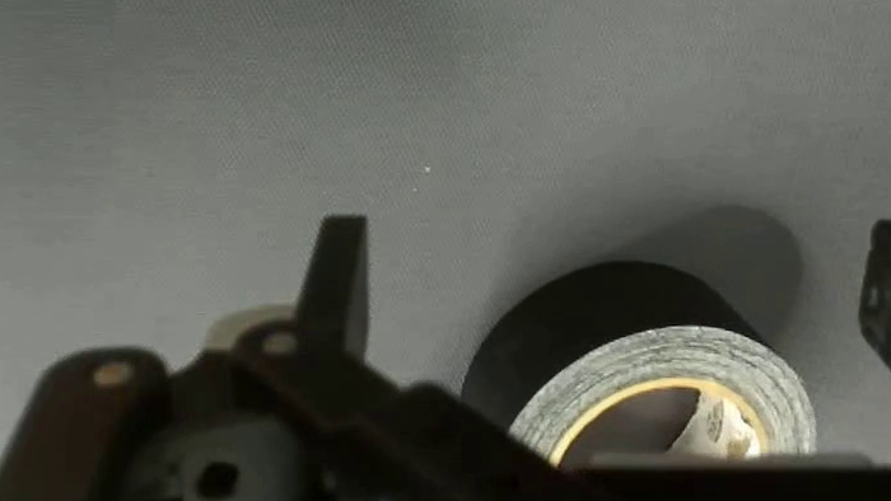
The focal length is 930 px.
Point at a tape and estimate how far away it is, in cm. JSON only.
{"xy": [593, 322], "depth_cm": 31.6}
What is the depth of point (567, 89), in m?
0.32
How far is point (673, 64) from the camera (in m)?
0.32
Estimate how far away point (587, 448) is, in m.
0.37
